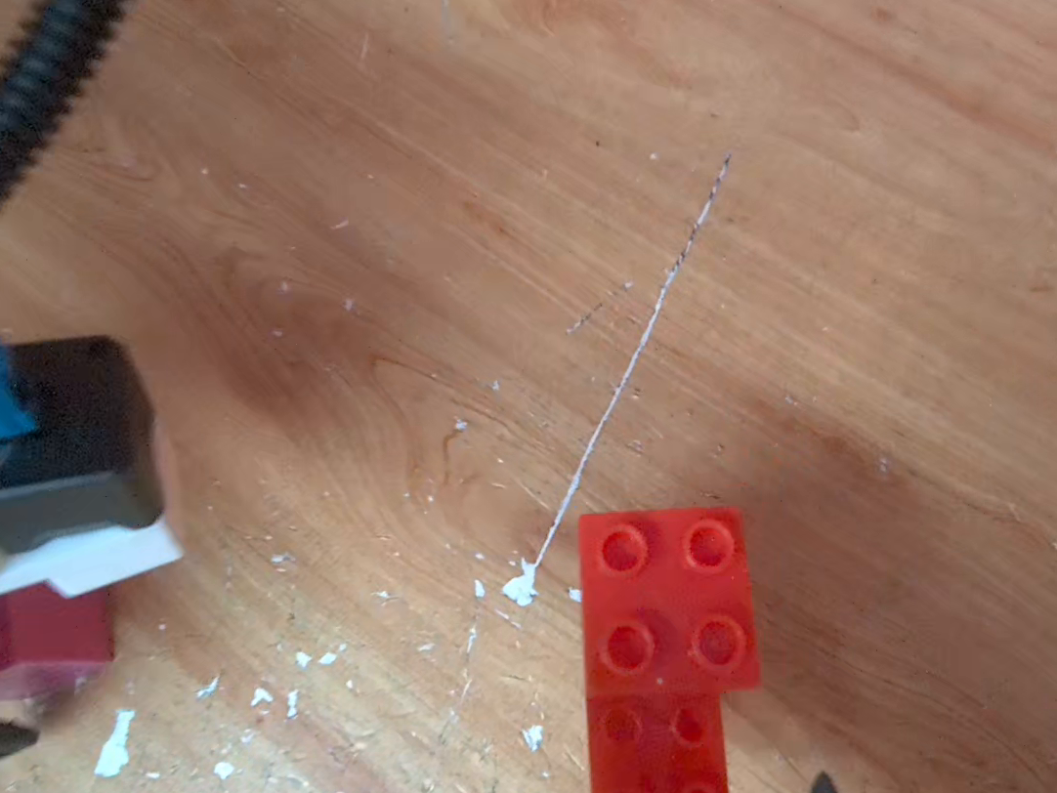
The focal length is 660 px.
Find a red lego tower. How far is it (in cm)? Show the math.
Position in the image: (668, 626)
Edge pixels: (585, 679), (759, 672)
Size in the image = √((759 − 585)² + (679 − 672)²) = 174 px
Real size ≈ 3.2 cm
Depth = focal length × real size ÷ size in the image = 660 × 3.2 ÷ 174 = 12.1 cm
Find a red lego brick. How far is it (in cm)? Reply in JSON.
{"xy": [23, 643], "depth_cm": 19.1}
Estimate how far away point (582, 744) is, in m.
0.207
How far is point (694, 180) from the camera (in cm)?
25.7
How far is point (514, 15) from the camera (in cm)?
28.2
